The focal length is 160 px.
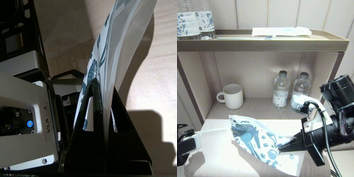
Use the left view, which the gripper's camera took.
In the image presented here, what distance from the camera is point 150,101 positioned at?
0.220 m

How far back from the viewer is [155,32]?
236mm

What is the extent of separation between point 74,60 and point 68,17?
1.207ft

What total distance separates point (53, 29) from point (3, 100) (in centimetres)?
112.1

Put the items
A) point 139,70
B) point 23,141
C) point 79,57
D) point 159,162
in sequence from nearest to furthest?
point 159,162 → point 139,70 → point 23,141 → point 79,57

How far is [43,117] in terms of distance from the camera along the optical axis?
34.8cm

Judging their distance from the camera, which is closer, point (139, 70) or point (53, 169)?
point (139, 70)

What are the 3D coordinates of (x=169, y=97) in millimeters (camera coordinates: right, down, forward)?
(108, 12, 213)

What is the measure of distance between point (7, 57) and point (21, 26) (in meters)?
0.100

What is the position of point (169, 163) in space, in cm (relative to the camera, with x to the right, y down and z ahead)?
(10.2, 9.3, 19.9)

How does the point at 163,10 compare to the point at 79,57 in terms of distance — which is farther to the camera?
the point at 79,57

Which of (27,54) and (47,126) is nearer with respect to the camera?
(47,126)

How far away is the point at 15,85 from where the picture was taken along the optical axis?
28.6 centimetres

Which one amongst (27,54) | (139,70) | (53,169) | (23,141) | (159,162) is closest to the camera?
(159,162)

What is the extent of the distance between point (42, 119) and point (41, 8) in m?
1.286

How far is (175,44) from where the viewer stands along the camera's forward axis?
22.4 centimetres

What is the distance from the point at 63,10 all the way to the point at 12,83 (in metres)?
1.161

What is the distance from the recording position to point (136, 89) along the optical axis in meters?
0.229

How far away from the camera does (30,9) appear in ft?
1.508

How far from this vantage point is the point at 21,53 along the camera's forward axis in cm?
42.3

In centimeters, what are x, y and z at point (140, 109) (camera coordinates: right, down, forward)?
(7.2, 2.9, 22.2)

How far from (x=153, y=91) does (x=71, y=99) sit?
25.00 inches

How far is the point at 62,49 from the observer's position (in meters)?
1.188
